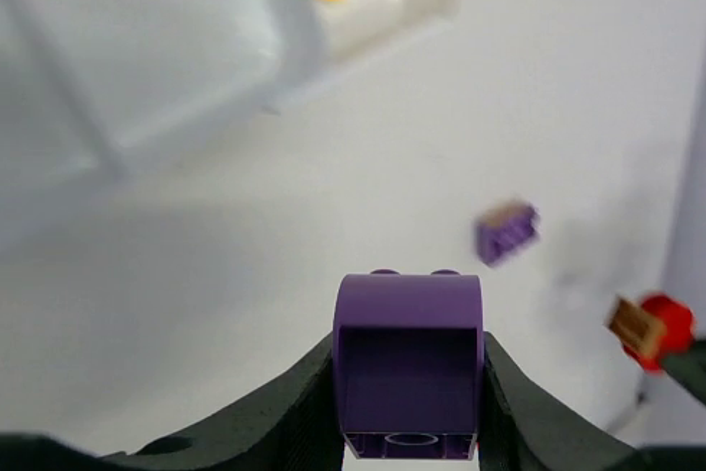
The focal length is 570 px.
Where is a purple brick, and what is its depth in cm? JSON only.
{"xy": [505, 229], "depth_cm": 43.5}
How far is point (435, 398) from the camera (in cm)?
11.3
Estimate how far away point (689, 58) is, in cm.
66.8
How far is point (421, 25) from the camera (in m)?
0.318
